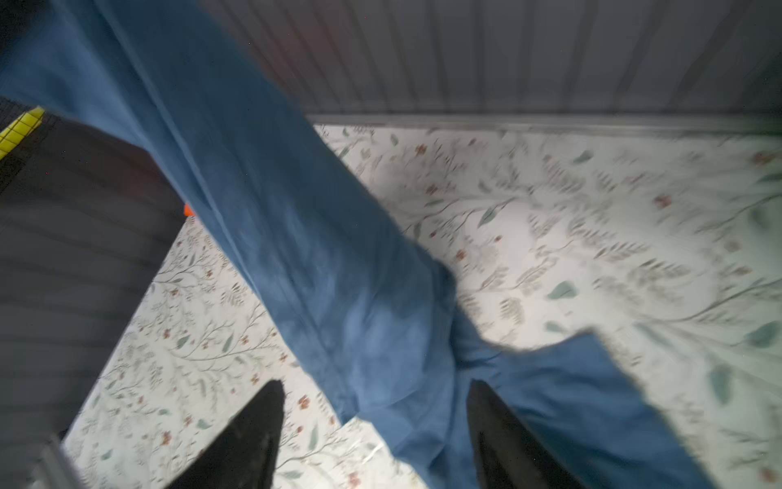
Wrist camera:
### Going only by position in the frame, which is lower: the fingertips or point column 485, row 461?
point column 485, row 461

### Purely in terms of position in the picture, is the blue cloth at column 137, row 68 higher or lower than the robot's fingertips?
higher

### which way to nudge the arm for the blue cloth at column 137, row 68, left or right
left

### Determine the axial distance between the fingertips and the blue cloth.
60 millimetres

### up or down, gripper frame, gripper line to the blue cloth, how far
up 95 millimetres

